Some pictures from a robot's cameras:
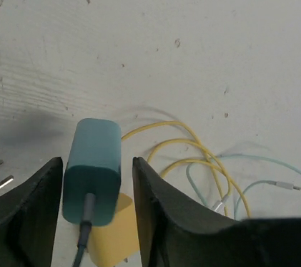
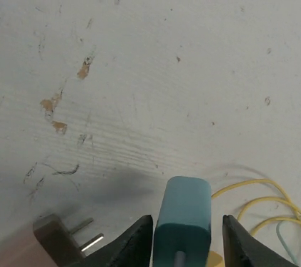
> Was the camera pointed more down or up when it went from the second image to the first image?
down
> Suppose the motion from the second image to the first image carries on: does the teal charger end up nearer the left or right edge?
left
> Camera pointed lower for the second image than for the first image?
no
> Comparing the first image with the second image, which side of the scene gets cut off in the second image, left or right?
right
